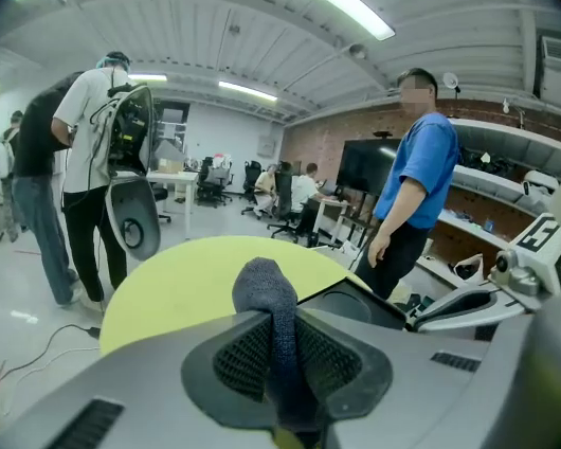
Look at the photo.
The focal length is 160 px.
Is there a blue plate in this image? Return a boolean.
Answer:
False
Report the depth value at the point at (214, 106).
Answer:
4.15 m
Locate the cloth and estimate the distance from the camera (metres).
Answer:
(267, 294), 0.10 m
Which is farther away in this picture, the point at (332, 253) or the point at (242, 125)?
Answer:
The point at (242, 125)
